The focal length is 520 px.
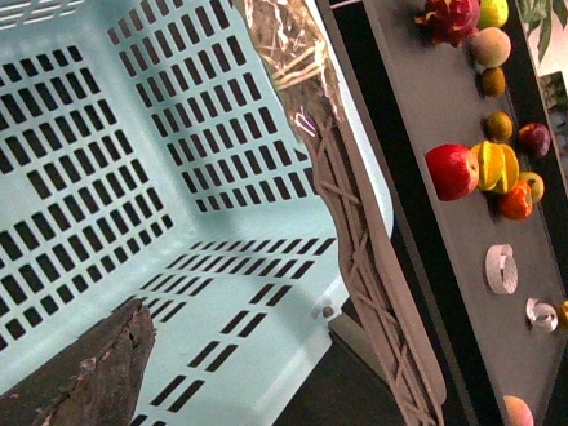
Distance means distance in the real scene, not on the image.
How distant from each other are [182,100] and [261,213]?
0.378 feet

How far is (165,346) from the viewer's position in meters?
0.332

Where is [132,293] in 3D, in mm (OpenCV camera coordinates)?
(-124, 66, 425)

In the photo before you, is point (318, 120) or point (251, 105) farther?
point (251, 105)

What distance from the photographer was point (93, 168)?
429 mm

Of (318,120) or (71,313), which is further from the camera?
(71,313)

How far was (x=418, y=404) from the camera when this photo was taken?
172 millimetres

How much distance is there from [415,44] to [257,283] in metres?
0.728

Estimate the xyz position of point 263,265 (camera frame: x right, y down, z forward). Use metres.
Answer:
(-0.015, 0.040, 0.390)

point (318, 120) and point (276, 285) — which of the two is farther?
point (276, 285)

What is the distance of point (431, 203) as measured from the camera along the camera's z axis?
764 mm

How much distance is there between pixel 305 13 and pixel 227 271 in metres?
0.292

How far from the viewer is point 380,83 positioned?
2.389 feet

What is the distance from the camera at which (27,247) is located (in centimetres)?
38.2

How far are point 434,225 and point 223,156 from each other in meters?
0.442

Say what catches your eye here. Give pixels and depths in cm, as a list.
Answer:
- basket floor (36,128): 39.8 cm
- handle (400,344): 16.5 cm

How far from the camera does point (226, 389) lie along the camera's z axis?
27.6 cm

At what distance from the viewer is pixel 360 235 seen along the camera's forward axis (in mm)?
151
